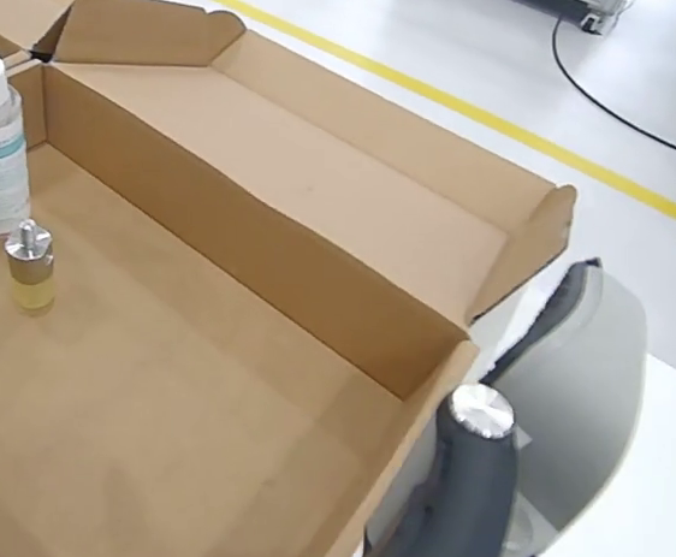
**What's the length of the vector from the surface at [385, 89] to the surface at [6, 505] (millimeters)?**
I'd say 1816 millimeters.

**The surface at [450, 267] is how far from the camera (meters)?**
Depth: 0.377 meters.

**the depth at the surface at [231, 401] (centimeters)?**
31.4 centimeters.

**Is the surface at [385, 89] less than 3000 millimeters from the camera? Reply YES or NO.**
YES.

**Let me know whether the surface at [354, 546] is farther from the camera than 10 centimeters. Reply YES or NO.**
YES.

